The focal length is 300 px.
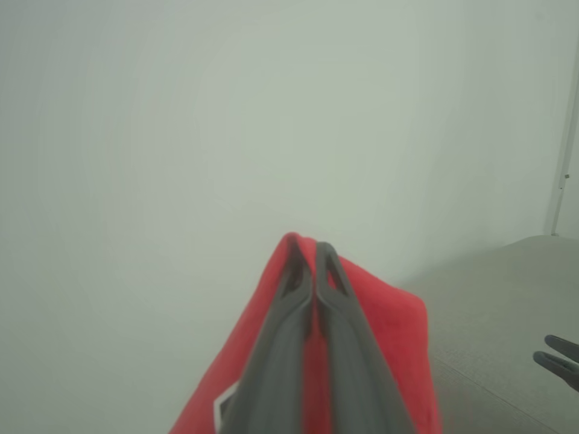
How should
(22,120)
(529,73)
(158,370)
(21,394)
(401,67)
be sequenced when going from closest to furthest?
1. (22,120)
2. (21,394)
3. (158,370)
4. (401,67)
5. (529,73)

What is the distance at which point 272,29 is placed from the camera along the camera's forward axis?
558mm

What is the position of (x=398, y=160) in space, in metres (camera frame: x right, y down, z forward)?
(0.301, -0.158, 0.787)

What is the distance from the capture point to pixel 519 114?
3.464 ft

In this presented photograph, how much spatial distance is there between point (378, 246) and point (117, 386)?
0.686 metres

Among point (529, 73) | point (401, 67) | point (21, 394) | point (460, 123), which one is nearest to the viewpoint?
point (21, 394)

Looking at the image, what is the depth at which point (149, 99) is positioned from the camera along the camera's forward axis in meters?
0.489

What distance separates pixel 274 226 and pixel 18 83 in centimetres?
45.3

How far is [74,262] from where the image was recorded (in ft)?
1.583

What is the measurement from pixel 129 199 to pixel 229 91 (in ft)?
0.831

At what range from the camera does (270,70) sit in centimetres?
57.4

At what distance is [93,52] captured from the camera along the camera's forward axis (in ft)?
1.451

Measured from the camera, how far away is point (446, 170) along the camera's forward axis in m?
0.900

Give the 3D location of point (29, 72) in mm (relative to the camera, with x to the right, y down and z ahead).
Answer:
(-348, -194, 412)

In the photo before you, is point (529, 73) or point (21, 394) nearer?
point (21, 394)

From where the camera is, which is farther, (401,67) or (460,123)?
(460,123)

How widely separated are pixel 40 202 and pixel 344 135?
0.573 metres

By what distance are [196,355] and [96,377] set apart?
0.177m

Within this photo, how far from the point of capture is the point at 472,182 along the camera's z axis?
39.38 inches

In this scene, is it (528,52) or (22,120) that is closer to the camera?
(22,120)

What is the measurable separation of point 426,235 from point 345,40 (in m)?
0.636

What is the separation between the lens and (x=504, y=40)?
0.873 metres

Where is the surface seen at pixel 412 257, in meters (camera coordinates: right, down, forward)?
(0.408, 0.134, 0.927)
